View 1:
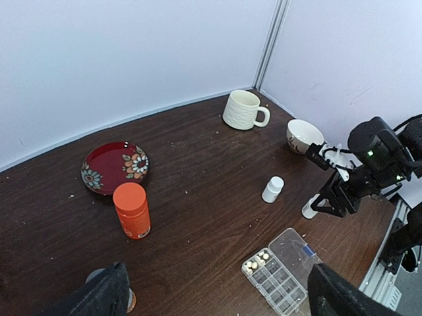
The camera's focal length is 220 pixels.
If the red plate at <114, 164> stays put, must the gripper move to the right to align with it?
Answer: Nope
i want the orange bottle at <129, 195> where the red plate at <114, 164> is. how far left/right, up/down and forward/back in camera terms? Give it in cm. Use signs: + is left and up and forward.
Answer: [10.2, 4.8, 15.7]
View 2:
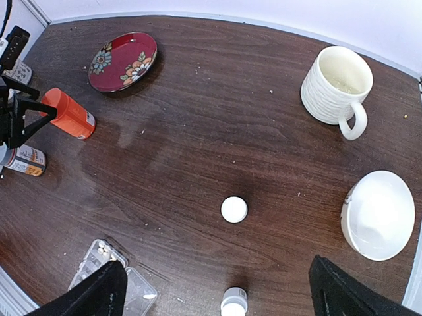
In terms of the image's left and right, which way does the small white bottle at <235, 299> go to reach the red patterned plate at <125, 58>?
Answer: left
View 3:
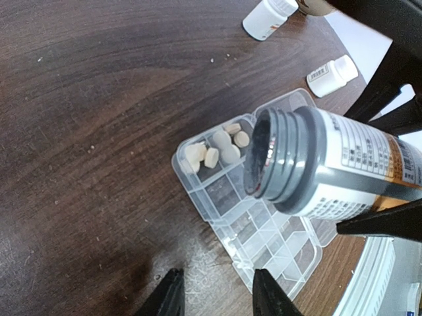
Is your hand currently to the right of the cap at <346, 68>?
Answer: Nope
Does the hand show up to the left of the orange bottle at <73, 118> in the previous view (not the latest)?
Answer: Nope
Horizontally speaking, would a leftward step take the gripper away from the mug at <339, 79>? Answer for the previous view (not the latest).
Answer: Yep
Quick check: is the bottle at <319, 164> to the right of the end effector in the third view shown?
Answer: Yep
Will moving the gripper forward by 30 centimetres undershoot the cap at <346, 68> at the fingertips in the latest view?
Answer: Nope
